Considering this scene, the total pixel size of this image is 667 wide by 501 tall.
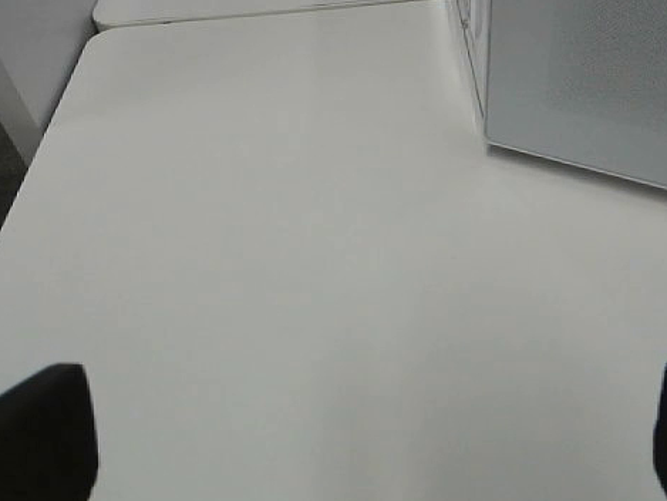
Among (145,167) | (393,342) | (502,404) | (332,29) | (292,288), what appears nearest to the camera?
(502,404)

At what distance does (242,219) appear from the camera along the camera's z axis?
51.2 cm

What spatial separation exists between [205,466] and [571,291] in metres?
0.238

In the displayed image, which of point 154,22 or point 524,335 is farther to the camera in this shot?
point 154,22

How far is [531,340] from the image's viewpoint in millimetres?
412

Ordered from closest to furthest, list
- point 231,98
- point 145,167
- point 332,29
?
1. point 145,167
2. point 231,98
3. point 332,29

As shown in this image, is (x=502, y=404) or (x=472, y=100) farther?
(x=472, y=100)

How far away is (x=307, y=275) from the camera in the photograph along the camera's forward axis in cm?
46.8

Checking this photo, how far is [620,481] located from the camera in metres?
0.351

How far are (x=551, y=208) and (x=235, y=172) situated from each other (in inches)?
9.39

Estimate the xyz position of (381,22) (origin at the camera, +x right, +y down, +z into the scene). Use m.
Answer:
(0.046, -0.218, 0.663)

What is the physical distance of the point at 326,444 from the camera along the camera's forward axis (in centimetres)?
38.7

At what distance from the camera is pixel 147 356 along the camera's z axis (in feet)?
1.454

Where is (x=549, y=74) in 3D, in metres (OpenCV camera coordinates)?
(0.143, -0.116, 0.454)

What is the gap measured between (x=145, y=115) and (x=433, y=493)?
1.327ft

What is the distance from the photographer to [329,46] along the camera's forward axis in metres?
0.646

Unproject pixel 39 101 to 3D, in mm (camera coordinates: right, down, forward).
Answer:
(-253, -128, 623)

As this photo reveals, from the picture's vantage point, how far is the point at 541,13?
0.422 metres

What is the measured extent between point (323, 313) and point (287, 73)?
26.9 centimetres

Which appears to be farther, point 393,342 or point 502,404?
point 393,342

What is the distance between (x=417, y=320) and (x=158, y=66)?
1.238 ft

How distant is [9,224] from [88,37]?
0.265 meters

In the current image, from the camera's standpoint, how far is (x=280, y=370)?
0.422m
